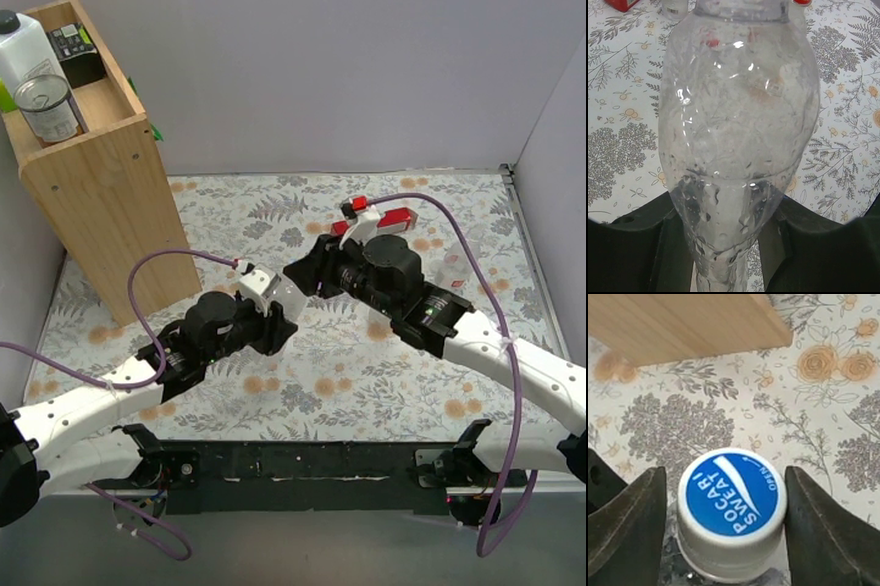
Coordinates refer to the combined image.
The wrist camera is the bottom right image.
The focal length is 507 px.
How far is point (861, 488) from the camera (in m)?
0.41
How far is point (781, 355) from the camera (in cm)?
49.5
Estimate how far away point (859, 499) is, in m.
0.40
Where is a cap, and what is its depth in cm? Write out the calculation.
Pixel: (730, 504)
Opposite edges: (731, 449), (731, 582)
Span in the image = 582 - 449 = 133 px
True span ≈ 3.8 cm
Distance from the camera = focal length · true span / span in the image = 507 · 3.8 / 133 = 14.5 cm
